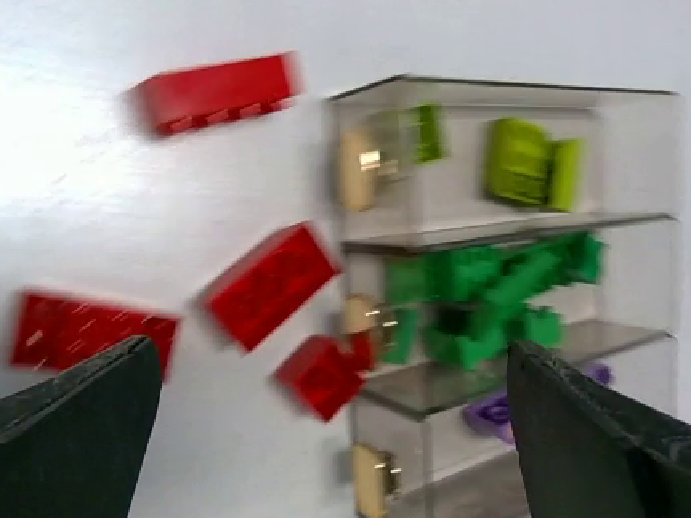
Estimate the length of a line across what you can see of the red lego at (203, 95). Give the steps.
Real size ≈ 6.7 cm
Edge pixels: (145, 108), (294, 76)
Size in pixels = √((294 − 145)² + (108 − 76)²) = 152 px
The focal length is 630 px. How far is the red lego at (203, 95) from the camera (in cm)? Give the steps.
Depth = focal length × real size / size in pixels = 630 × 6.7 / 152 = 27.8 cm
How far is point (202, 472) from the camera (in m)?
0.310
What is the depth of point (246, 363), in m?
0.318
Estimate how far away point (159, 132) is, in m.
0.279
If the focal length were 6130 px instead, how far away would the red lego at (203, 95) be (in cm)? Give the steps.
Depth = focal length × real size / size in pixels = 6130 × 6.7 / 152 = 270.2 cm
